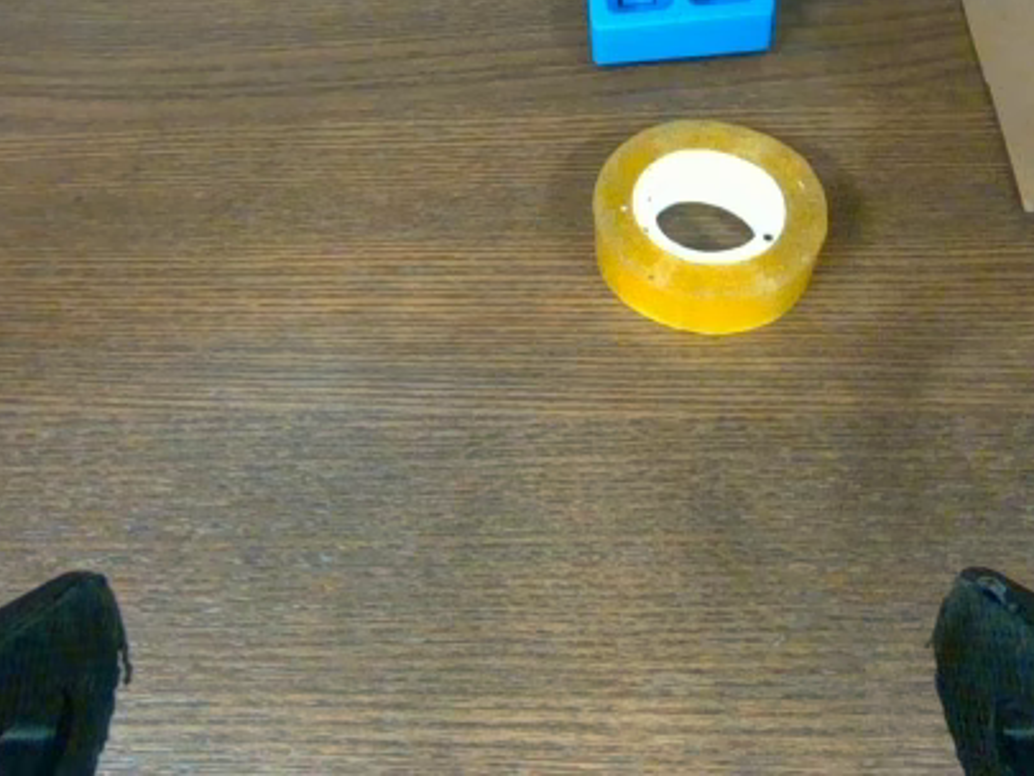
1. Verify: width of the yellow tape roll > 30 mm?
Yep
